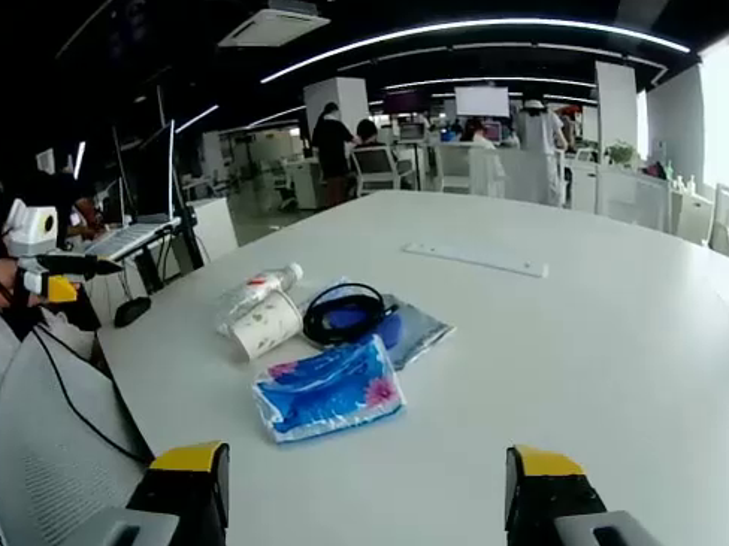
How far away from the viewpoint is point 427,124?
359.6 centimetres

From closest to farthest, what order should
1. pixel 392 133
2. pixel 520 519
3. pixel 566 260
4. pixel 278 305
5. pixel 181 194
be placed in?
pixel 520 519 < pixel 278 305 < pixel 566 260 < pixel 181 194 < pixel 392 133

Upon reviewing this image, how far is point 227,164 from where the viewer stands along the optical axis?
5310mm

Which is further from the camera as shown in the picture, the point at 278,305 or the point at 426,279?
the point at 426,279

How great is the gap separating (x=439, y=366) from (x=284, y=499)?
216 millimetres

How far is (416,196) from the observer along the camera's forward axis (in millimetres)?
1157

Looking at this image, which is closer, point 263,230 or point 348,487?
point 348,487

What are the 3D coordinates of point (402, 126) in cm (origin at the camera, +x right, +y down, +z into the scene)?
(47.1, -186.3, 364.5)

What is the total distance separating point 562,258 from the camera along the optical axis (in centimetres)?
56.0

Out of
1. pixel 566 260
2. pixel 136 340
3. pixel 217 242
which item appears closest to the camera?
pixel 136 340

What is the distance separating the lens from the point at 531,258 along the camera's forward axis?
1.861 feet

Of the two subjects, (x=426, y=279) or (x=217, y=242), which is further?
(x=217, y=242)

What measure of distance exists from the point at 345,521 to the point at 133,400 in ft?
1.096

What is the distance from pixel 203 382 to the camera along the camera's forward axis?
34.9 cm

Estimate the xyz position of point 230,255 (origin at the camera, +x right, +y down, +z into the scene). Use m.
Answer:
(-0.360, -0.054, 0.801)

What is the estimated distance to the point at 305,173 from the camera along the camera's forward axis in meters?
4.235

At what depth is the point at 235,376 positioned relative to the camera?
1.167 ft

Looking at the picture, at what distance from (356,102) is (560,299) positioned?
5907mm

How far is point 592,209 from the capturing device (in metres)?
2.346

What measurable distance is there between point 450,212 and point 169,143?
785mm

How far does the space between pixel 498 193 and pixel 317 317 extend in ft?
4.958

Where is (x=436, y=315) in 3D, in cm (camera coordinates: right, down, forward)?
(10.1, 5.8, 42.9)

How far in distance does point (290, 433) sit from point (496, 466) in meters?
0.188
